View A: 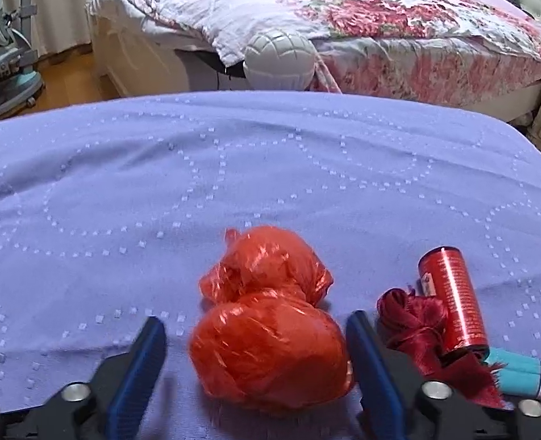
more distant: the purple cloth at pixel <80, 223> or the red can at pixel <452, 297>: The purple cloth
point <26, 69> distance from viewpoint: 165.9 centimetres
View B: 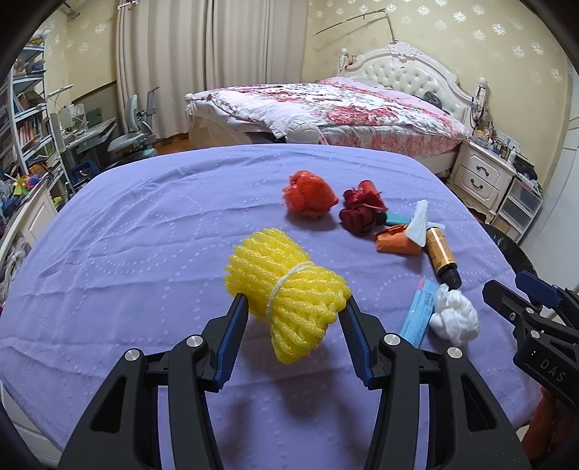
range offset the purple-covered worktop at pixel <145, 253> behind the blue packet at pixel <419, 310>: 3.9 centimetres
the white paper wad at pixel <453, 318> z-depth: 12.6 centimetres
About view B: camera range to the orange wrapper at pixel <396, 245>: 20.7 centimetres
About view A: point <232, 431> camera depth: 11.0 centimetres
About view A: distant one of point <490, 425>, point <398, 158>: Point <398, 158>
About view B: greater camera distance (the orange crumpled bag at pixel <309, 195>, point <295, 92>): Point <295, 92>
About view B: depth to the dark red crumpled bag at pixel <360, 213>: 22.0 centimetres
